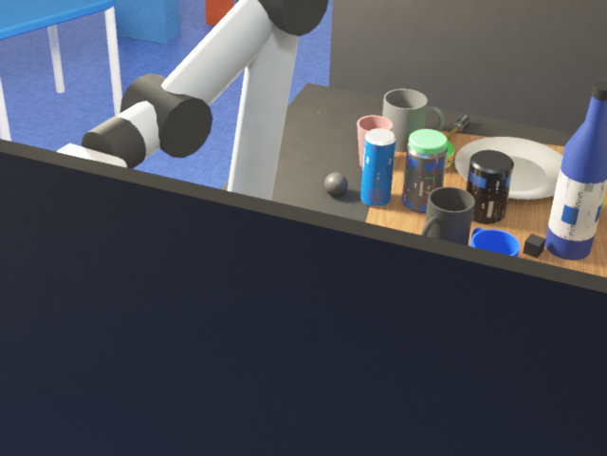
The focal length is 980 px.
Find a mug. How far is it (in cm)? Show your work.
Position in the image: (449, 220)
Opposite edges: (426, 209), (471, 218)
Apparent span = sqrt((471 - 426)^2 + (218 - 209)^2) = 46 px
Real span ≈ 7.2 cm
Distance from the camera = focal length * real span / apparent span = 980 * 7.2 / 46 = 153.4 cm
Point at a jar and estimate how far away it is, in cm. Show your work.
Position in the image: (423, 167)
Opposite edges: (419, 212), (429, 129)
Apparent span = sqrt((429 - 419)^2 + (212 - 129)^2) = 84 px
Real span ≈ 14.5 cm
Distance from the camera = focal length * real span / apparent span = 980 * 14.5 / 84 = 169.2 cm
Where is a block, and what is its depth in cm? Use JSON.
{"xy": [534, 245], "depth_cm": 160.9}
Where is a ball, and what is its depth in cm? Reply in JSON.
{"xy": [336, 184], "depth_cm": 172.7}
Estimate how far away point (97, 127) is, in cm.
116.7
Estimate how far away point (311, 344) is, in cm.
90.0
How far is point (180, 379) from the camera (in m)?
0.99
